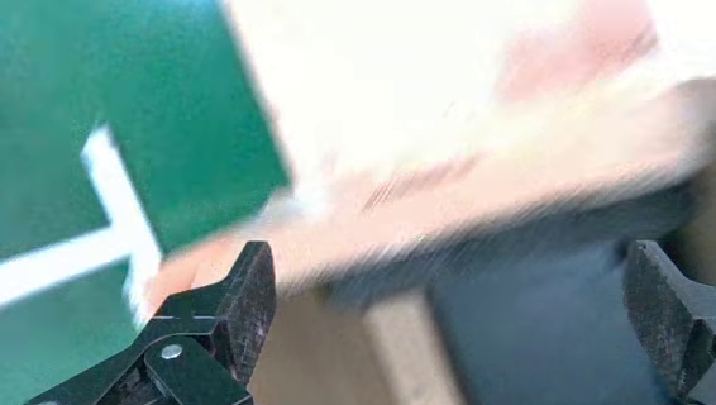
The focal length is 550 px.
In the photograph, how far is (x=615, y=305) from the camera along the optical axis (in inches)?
16.08

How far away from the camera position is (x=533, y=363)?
1.455 ft

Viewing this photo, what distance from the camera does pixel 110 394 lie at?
3.96 inches

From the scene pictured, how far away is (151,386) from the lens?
106 millimetres

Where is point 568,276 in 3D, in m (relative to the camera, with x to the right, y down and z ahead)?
(0.163, 0.057, 0.412)

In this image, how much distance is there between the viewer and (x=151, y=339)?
11.4 cm

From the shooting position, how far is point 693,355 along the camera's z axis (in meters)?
0.112

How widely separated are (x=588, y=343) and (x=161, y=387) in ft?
1.305

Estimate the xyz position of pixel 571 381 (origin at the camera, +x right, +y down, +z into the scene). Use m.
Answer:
(0.177, 0.149, 0.438)

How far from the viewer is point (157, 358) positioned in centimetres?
10.6

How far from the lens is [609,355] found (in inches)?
16.60

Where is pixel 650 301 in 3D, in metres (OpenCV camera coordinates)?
(0.075, 0.025, 0.133)

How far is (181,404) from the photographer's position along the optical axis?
93 mm

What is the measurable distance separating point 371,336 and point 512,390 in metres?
0.131
